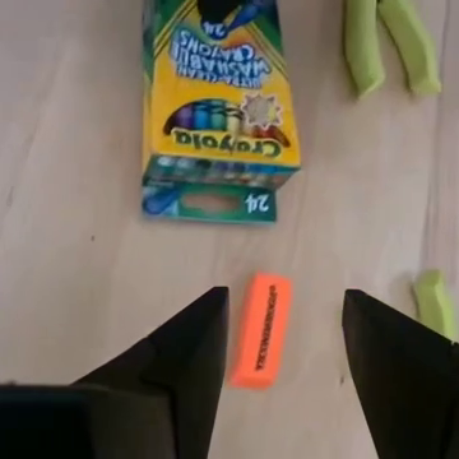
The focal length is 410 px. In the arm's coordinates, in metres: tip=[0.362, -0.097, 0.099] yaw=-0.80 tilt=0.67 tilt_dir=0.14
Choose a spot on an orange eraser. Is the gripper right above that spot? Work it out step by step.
Orange eraser: at (265, 311)
Where the gripper would land: (177, 307)
Offset right in the picture ≈ 0.043 m
Offset up in the picture ≈ -0.003 m
Picture right, in the arm's axes = (cos(yaw), sin(yaw)) = (cos(-0.80), sin(-0.80)) = (0.697, -0.717)
Picture up, in the arm's axes = (-sin(yaw), cos(yaw)) = (0.717, 0.697)
Move = offset right * picture right + offset up * picture up = 0.043 * (0.697, -0.717) + (-0.003) * (0.717, 0.697) = (0.028, -0.033) m
Goal = tip + move = (0.362, -0.097) + (0.028, -0.033) = (0.390, -0.130) m
Distance to move = sqrt(0.028^2 + (-0.033)^2) = 0.043 m
Lined up (within 0.02 m)? 0.043 >= 0.02, so no
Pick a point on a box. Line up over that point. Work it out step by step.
Box: at (221, 140)
Where the gripper would land: (177, 307)
Offset right in the picture ≈ 0.010 m
Offset up in the picture ≈ 0.074 m
Picture right, in the arm's axes = (cos(yaw), sin(yaw)) = (cos(-0.80), sin(-0.80)) = (0.697, -0.717)
Picture up, in the arm's axes = (-sin(yaw), cos(yaw)) = (0.717, 0.697)
Move = offset right * picture right + offset up * picture up = 0.010 * (0.697, -0.717) + 0.074 * (0.717, 0.697) = (0.060, 0.044) m
Goal = tip + move = (0.362, -0.097) + (0.060, 0.044) = (0.422, -0.053) m
Distance to move = sqrt(0.060^2 + 0.044^2) = 0.074 m
Already lined up (within 0.02 m)? 0.074 >= 0.02, so no
